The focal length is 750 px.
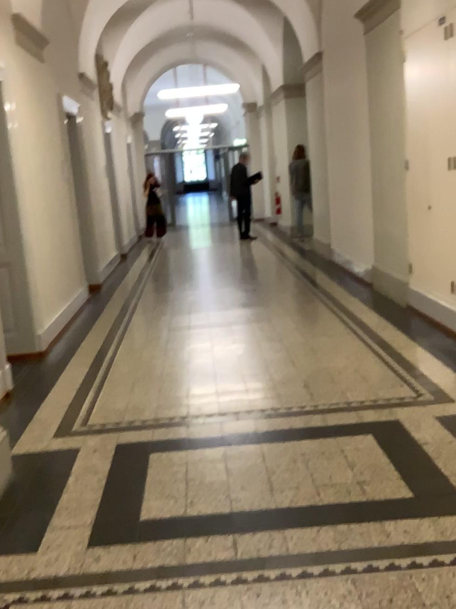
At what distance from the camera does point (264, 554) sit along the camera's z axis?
9.52 ft

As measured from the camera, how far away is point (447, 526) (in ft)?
9.89

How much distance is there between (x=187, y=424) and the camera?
4482 mm

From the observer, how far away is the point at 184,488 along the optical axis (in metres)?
3.58

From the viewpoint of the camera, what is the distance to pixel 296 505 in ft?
10.9

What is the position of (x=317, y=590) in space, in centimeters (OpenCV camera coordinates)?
(31, 99, 264)

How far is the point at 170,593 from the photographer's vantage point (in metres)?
2.68

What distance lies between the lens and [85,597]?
2707 mm

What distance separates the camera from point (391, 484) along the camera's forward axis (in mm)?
3451

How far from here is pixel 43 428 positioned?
4579mm

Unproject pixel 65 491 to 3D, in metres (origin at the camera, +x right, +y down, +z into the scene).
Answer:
(-0.79, 0.91, 3.65)
